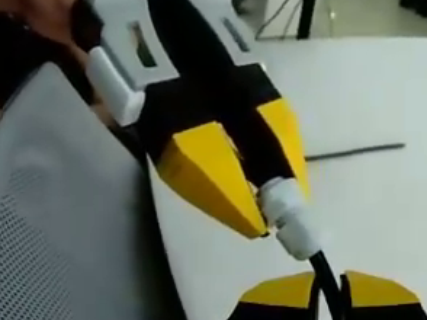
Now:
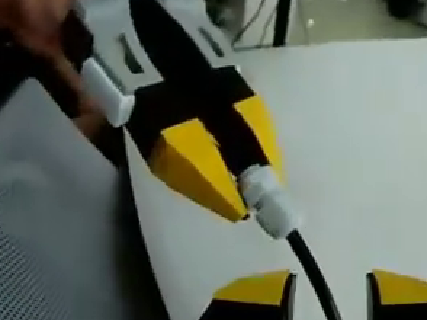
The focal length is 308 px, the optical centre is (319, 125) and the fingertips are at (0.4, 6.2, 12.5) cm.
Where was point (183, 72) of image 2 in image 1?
[202, 67]
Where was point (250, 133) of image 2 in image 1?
[274, 140]
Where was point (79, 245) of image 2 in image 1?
[96, 238]
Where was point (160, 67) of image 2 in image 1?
[176, 61]
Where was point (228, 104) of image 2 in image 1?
[251, 106]
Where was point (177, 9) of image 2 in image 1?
out of view
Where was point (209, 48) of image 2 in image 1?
[233, 42]
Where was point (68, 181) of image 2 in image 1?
[86, 172]
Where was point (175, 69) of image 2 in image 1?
[192, 63]
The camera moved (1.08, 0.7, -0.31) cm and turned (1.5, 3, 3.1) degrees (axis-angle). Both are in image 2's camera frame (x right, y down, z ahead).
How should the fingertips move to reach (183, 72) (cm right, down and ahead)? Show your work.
Match in image 1: (202, 67)
Lens distortion: too large to triangulate
Estimated depth ≈ 14.4 cm
Right of the camera ≈ -6.9 cm
Down from the camera ≈ -2.7 cm
Offset = (right, down, depth) − fingertips = (-6.9, -2.7, 14.4) − (0.4, 6.2, 12.5) = (-7.3, -8.9, 1.9) cm
Between the fingers? no
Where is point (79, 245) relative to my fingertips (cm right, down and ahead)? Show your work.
Match in image 1: (96, 238)
Lens distortion: too large to triangulate
Estimated depth ≈ 20.2 cm
Right of the camera ≈ -22.0 cm
Down from the camera ≈ 11.0 cm
Offset = (right, down, depth) − fingertips = (-22.0, 11.0, 20.2) − (0.4, 6.2, 12.5) = (-22.4, 4.8, 7.7) cm
Between the fingers? no
